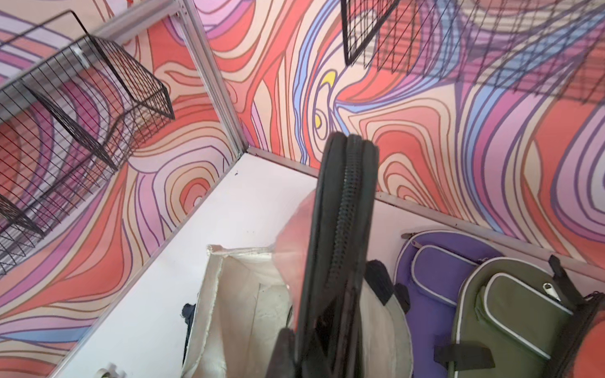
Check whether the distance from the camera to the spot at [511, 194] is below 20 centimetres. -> Nope.
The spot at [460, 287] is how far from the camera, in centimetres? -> About 45.2 centimetres.
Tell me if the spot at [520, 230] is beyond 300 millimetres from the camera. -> Yep.
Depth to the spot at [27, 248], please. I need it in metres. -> About 0.464 metres.
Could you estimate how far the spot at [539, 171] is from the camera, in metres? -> About 0.431 metres.
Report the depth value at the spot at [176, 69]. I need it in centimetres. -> About 59.8 centimetres.
